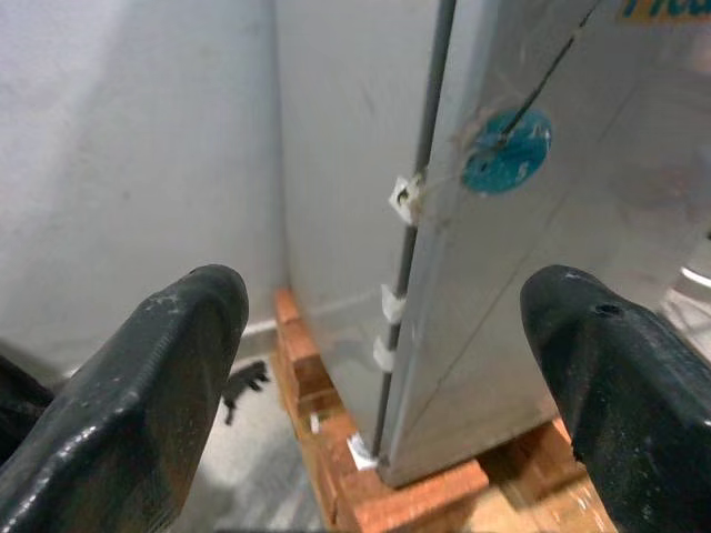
With the spot at pixel (514, 122) set to zero depth, the spot at pixel (443, 340) sits at 13.4 cm.
Out of the spot at pixel (649, 325) and the round blue sticker at (504, 151), the one further from the camera is the round blue sticker at (504, 151).
From the lens, the spot at pixel (610, 515) is about 7.2 cm away.
